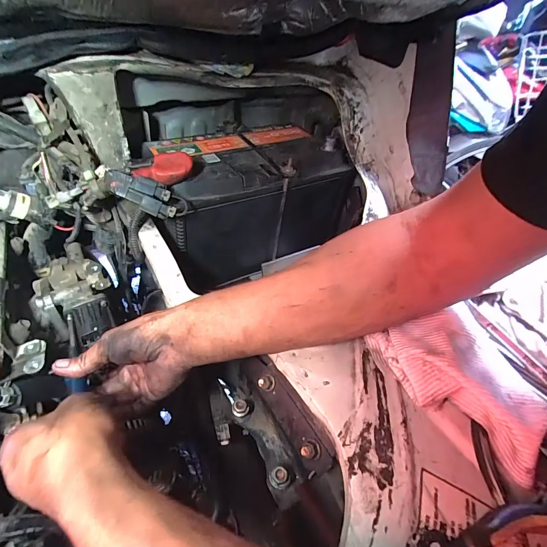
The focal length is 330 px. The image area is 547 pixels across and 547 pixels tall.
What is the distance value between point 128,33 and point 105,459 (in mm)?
444

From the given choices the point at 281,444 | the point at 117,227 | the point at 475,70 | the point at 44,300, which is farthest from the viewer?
the point at 475,70

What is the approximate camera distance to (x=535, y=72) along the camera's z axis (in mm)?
1237

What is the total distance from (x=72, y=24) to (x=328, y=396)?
0.463 m

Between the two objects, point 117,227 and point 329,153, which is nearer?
point 117,227

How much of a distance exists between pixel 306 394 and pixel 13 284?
50.8cm

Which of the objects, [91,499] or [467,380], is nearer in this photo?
[91,499]

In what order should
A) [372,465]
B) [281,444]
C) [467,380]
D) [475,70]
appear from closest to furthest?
[372,465]
[467,380]
[281,444]
[475,70]

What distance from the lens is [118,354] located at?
11.36 inches

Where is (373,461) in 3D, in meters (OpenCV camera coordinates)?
(0.070, 0.134, 0.240)

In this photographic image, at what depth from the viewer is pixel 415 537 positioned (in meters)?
0.212

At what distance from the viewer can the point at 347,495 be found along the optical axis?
0.224 metres

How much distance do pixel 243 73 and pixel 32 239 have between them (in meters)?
0.411

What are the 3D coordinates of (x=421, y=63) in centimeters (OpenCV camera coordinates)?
(17.7, -25.6, 41.6)

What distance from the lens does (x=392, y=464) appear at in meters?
0.240

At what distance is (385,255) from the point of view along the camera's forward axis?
0.275 meters

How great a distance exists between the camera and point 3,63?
30.7cm

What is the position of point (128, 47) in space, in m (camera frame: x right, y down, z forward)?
(-0.180, -0.280, 0.390)

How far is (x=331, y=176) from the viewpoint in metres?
0.524

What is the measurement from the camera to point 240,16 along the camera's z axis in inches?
15.29

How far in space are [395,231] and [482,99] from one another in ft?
5.087

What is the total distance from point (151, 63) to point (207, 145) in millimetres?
132

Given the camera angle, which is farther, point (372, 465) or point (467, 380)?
point (467, 380)
